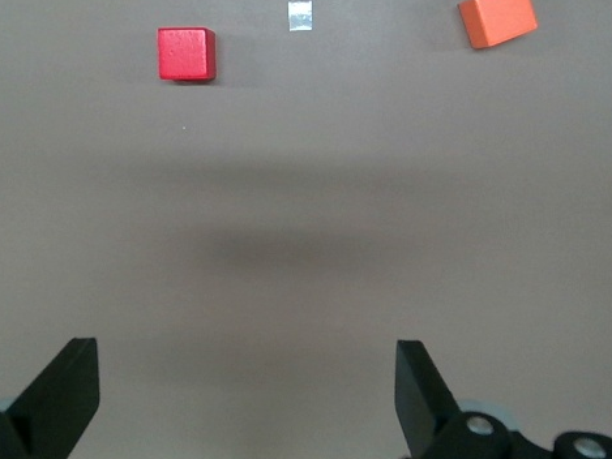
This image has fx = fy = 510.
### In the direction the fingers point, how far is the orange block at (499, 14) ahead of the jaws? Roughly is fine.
33 centimetres

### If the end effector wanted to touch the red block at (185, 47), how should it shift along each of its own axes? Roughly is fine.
left 8 centimetres, then up 14 centimetres, then forward 35 centimetres

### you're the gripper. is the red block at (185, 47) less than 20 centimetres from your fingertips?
no

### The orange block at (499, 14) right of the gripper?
yes

